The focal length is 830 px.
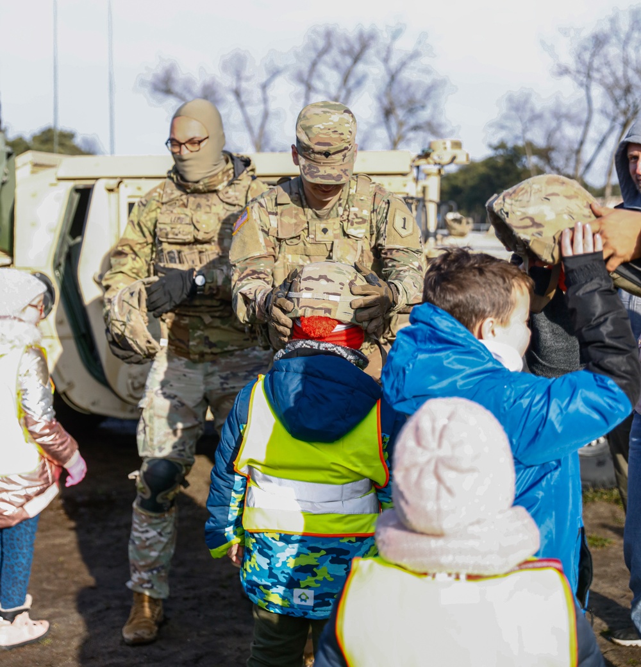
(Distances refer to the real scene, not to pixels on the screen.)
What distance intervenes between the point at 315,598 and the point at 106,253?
3.32 meters

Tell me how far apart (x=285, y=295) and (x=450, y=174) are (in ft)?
107

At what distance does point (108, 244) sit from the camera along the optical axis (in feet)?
16.4

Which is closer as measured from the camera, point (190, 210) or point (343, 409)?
point (343, 409)

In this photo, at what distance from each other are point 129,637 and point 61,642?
0.29 meters

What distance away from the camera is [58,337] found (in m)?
5.23

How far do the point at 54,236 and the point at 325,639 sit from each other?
4.22m

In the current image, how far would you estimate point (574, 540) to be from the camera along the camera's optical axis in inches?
72.1

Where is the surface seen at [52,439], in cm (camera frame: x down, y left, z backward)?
(42, 106, -326)

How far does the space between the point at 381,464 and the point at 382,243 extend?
142 centimetres

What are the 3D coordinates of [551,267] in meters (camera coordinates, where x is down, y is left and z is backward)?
(-0.17, -0.58, -2.09)

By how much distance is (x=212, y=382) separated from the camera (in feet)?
12.4

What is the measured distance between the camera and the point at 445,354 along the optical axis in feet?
5.81

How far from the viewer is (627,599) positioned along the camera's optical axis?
153 inches

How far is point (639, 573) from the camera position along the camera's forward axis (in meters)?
2.74

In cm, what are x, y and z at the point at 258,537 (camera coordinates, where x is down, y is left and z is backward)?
(54, 16, -218)

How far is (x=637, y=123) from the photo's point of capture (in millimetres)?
2904

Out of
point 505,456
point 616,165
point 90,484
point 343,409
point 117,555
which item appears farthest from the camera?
point 90,484

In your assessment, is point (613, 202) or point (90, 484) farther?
point (90, 484)

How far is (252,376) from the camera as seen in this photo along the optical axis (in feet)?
12.6

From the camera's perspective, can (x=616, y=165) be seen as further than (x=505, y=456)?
Yes

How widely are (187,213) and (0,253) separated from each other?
2.22 meters

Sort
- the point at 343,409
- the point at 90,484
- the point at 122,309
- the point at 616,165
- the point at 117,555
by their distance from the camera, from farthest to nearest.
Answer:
the point at 90,484, the point at 117,555, the point at 122,309, the point at 616,165, the point at 343,409
